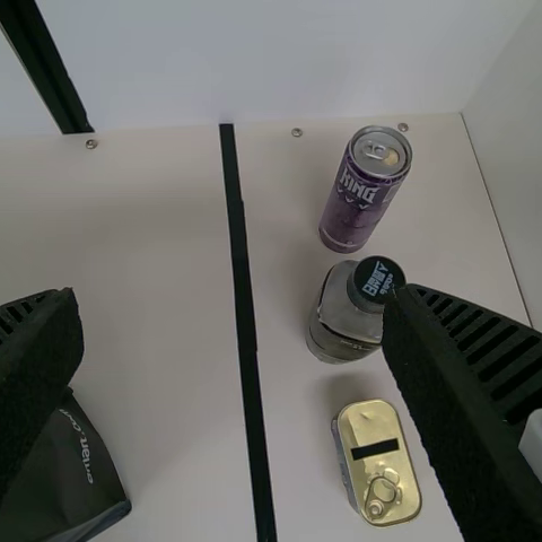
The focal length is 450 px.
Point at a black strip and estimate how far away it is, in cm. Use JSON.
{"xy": [20, 19], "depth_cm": 40.4}
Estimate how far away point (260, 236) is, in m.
0.505
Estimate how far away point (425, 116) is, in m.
0.582
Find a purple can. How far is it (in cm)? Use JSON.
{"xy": [374, 168], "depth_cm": 36.9}
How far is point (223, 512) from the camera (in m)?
0.400
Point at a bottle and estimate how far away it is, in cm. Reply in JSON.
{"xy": [344, 332], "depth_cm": 34.7}
